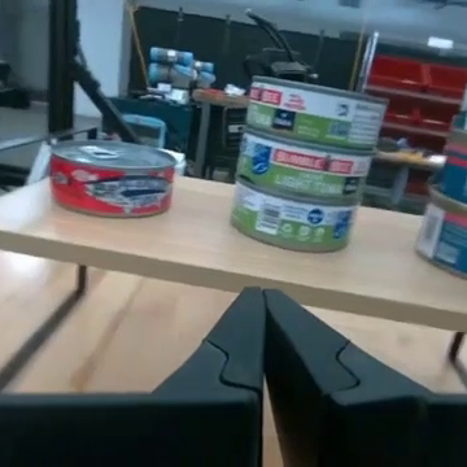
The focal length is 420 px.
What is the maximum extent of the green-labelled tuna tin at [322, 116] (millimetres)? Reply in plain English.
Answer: In the real world, the longest dimension of the green-labelled tuna tin at [322, 116] is about 78 mm.
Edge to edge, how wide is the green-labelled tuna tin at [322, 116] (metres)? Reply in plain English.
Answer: Side to side, the width of the green-labelled tuna tin at [322, 116] is about 0.030 m.
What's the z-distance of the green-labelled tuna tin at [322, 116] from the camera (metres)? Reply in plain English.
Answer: Relative to the camera, the green-labelled tuna tin at [322, 116] sits at a depth of 0.229 m.
